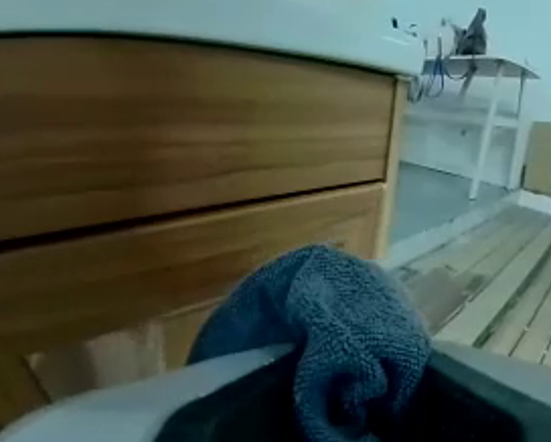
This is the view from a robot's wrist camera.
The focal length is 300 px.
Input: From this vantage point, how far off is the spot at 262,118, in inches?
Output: 5.6
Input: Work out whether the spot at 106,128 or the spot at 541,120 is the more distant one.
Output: spot at 541,120
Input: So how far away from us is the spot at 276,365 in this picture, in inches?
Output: 3.6
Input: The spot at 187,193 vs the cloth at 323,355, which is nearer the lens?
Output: cloth at 323,355
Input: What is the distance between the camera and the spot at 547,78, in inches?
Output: 52.0
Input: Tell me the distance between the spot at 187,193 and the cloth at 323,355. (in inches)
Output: 3.5
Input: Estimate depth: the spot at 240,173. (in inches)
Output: 5.8
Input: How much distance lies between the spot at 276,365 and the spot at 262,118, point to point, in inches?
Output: 4.1
